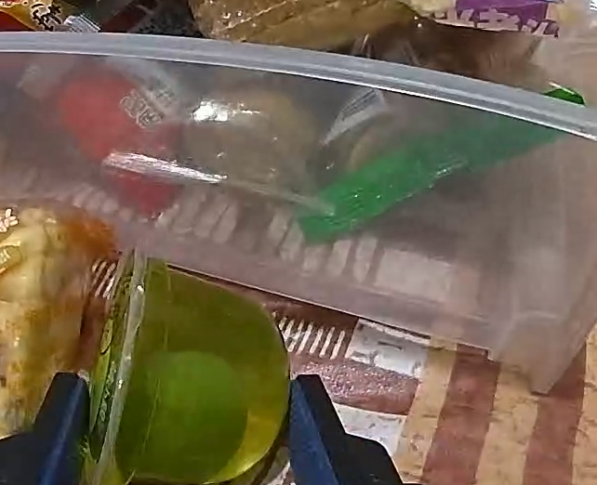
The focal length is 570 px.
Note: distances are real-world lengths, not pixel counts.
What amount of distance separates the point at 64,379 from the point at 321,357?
66mm

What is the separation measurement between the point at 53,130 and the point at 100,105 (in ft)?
0.07

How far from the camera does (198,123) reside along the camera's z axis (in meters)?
0.11

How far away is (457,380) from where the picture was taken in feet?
0.45

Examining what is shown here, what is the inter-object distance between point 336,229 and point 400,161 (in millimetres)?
26

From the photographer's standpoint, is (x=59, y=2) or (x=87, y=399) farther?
(x=59, y=2)

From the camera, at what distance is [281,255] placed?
136 millimetres

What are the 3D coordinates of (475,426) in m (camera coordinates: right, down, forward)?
(0.043, 0.043, 0.128)

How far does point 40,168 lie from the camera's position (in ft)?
0.46

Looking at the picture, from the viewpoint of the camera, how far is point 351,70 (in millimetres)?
90

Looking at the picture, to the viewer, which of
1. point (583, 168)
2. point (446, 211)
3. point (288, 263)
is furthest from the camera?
point (288, 263)

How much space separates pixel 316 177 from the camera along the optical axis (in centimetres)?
11.1

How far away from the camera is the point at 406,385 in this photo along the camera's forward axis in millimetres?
137

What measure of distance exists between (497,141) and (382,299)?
5.7 centimetres

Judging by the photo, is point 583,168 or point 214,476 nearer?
point 583,168

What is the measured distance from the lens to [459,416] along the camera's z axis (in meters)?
0.13

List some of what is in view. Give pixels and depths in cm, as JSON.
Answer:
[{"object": "bin", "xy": [571, 232], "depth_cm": 9.7}, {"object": "green jelly cup", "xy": [190, 372], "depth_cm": 10.6}]

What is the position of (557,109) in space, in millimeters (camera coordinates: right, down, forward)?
(42, -21, 83)
